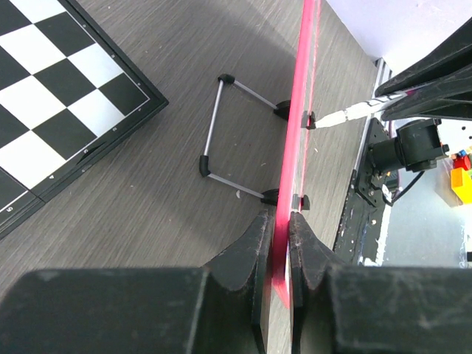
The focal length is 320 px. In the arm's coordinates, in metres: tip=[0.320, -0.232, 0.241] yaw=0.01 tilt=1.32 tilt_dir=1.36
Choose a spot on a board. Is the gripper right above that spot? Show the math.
Board: at (63, 95)
Spot straight below the gripper: (132, 259)
Error right in the image ~ -0.089 m
Error up in the image ~ 0.136 m
Image right, in the arm's axes = (cos(yaw), sin(yaw)) = (cos(0.01), sin(0.01)) = (1.000, 0.010)
Image up, in the arm's axes = (-sin(yaw), cos(yaw)) = (-0.010, 1.000)
Move = error right * image right + error up * image up = -0.089 * (1.000, 0.010) + 0.136 * (-0.010, 1.000) = (-0.090, 0.135) m
Target = tip + move = (0.320, -0.232) + (-0.090, 0.135) = (0.230, -0.097) m
Length of the move = sqrt((-0.090)**2 + 0.135**2) = 0.162 m
Lined up (within 0.02 m)? 0.162 >= 0.02, so no
